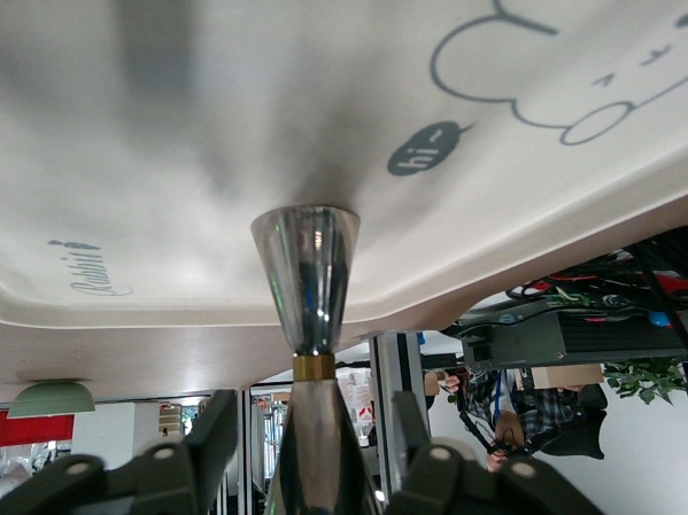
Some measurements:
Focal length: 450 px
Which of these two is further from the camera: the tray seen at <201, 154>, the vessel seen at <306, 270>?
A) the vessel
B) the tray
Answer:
A
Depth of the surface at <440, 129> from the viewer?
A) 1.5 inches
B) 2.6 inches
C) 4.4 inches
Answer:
C
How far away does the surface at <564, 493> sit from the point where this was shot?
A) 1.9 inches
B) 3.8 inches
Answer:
B
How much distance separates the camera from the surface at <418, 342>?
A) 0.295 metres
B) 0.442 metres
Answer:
B
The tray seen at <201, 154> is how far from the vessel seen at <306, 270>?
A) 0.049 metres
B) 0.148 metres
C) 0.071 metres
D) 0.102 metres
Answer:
A
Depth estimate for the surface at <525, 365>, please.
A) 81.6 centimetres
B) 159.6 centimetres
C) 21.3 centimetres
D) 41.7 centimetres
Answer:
D
